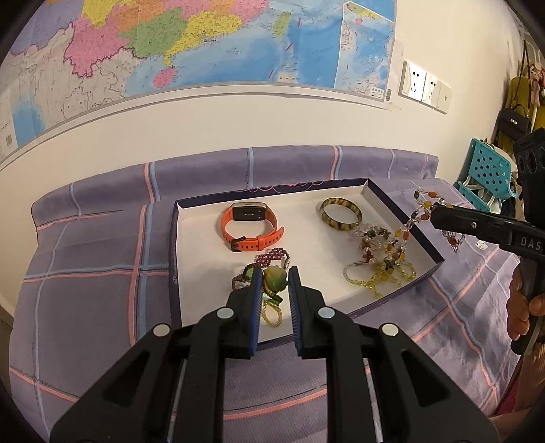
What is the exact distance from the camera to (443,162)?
53.6 cm

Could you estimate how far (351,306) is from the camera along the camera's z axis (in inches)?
7.27

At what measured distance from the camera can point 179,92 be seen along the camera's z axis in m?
0.241

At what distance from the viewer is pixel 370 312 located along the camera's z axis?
17.9 centimetres

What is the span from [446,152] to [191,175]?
2.525 feet

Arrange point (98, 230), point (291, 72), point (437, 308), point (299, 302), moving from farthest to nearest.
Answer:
point (291, 72)
point (98, 230)
point (437, 308)
point (299, 302)

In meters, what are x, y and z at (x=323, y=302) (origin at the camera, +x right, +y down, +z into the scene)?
(0.022, 0.036, 0.087)

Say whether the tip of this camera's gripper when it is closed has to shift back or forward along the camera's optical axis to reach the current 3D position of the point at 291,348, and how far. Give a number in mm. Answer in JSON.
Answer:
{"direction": "forward", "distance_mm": 22}

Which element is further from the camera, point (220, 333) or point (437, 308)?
point (437, 308)

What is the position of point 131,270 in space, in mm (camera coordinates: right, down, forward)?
(-156, 55, 186)

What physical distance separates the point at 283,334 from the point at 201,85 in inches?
12.88

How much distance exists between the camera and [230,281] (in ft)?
0.646

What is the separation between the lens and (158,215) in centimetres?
25.0

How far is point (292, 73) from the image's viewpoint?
27.1 cm

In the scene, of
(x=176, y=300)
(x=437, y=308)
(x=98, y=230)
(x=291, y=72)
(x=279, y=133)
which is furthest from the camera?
(x=279, y=133)

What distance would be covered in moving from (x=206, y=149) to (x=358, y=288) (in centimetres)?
29.5

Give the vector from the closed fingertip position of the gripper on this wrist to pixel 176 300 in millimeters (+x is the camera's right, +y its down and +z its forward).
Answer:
(-81, 31, 21)

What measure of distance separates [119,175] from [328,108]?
37.7 centimetres

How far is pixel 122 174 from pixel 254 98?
0.804 ft

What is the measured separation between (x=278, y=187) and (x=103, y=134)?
29.6cm

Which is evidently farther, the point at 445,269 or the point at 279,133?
the point at 279,133

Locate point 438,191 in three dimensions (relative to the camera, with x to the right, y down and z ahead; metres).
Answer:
(0.388, -0.069, 0.379)

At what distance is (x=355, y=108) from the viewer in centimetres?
34.3

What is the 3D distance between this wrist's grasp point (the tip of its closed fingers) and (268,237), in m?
0.094

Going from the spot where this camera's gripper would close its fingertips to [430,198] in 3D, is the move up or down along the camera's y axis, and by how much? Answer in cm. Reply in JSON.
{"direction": "up", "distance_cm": 5.3}

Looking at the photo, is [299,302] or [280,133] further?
[280,133]

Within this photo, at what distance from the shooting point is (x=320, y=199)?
0.305m
